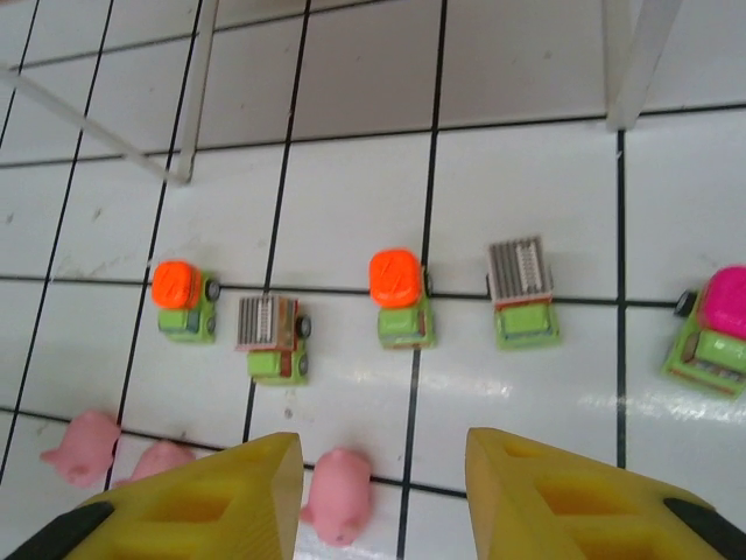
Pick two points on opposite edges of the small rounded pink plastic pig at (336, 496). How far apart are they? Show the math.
True span ≈ 3.1 cm
Opposite edges: (310, 488), (369, 507)
Span in the image = sqrt((369 - 310)^2 + (507 - 488)^2) = 62 px
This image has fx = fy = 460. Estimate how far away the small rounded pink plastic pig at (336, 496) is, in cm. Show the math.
Depth = focal length * true span / span in the image = 460 * 3.1 / 62 = 23.0 cm
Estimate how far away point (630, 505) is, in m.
0.06
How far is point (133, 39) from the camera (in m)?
0.38
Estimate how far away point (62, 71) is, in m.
0.41
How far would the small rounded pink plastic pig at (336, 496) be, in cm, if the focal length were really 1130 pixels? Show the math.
Depth = focal length * true span / span in the image = 1130 * 3.1 / 62 = 56.5 cm
